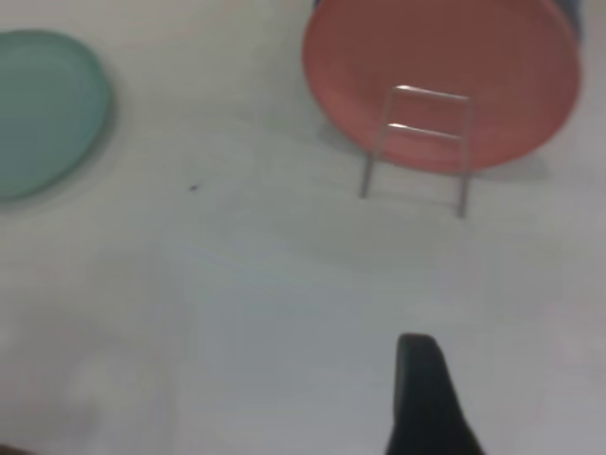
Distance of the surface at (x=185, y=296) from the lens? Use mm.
472 millimetres
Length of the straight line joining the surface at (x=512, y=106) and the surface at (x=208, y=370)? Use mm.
310 millimetres
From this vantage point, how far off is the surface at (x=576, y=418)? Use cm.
40.5 centimetres
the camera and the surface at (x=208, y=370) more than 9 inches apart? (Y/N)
Y
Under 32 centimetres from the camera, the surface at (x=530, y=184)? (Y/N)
N
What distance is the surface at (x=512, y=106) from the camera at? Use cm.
44.8 centimetres
